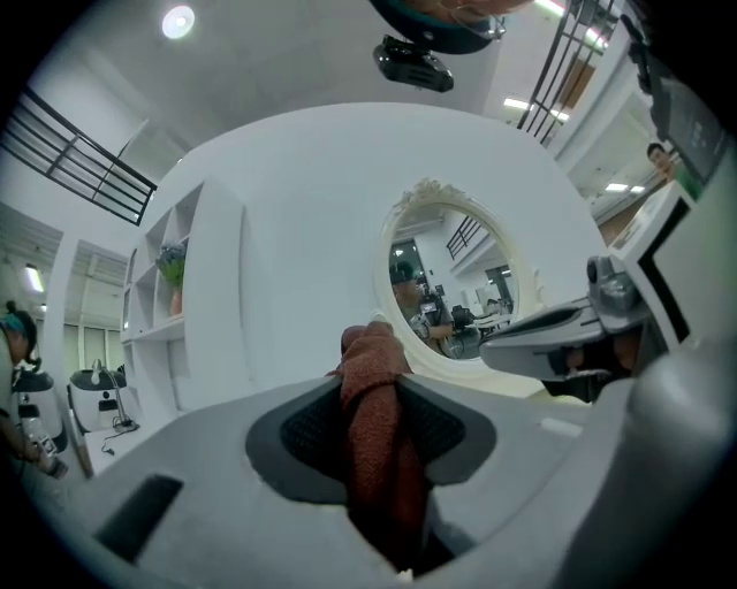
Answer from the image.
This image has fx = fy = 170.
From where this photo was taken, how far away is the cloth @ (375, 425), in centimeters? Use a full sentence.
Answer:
Seen from the camera, the cloth @ (375, 425) lies at a depth of 7.6 centimeters.
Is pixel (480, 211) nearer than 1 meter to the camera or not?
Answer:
Yes.
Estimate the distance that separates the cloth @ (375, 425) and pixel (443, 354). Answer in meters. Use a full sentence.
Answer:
The Euclidean distance from the cloth @ (375, 425) to pixel (443, 354) measures 0.505 meters.
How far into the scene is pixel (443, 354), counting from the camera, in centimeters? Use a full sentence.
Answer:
The distance between the lens and pixel (443, 354) is 50.6 centimeters.
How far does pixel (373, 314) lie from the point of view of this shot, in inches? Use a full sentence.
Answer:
Pixel (373, 314) appears at a camera distance of 21.5 inches.
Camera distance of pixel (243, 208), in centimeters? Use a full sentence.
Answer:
Pixel (243, 208) appears at a camera distance of 74.5 centimeters.
